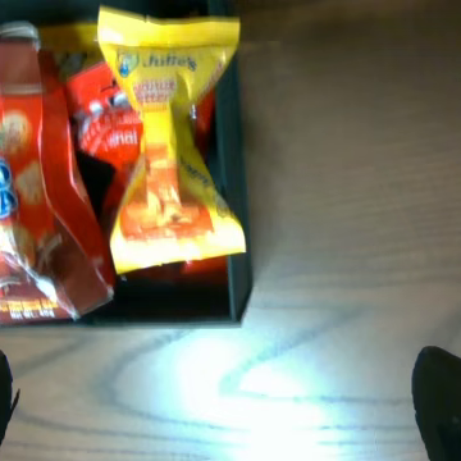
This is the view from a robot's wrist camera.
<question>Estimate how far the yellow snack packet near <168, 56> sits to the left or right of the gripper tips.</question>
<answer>About 1.7 cm to the left.</answer>
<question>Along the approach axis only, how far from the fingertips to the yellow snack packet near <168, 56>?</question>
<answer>Estimated 12.5 cm.</answer>
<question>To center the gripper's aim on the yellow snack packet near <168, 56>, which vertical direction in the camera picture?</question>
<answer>Go up to aim at the yellow snack packet near <168, 56>.</answer>
